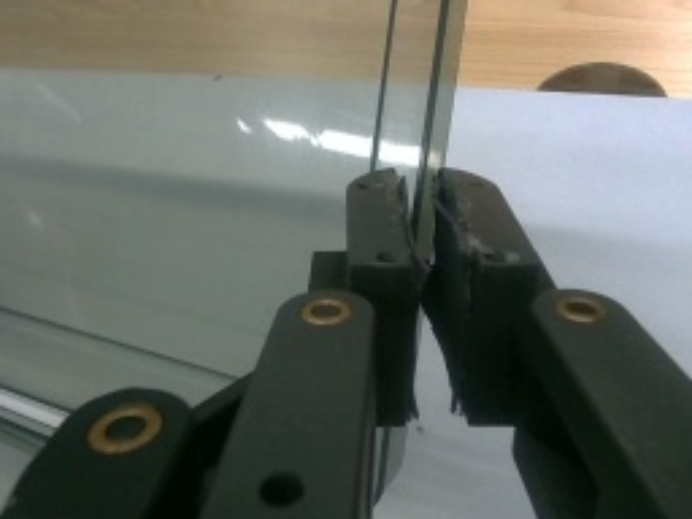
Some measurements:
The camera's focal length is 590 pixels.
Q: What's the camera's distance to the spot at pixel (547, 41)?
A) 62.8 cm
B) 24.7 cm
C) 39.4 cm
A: B
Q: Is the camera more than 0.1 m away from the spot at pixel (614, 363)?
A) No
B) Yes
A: A
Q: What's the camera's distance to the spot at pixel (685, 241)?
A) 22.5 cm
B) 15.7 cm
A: B
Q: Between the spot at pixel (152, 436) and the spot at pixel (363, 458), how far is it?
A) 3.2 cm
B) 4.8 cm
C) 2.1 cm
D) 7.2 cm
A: C
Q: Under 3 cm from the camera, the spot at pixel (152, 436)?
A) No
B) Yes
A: A
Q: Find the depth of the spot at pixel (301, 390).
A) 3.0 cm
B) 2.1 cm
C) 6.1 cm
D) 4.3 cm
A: C
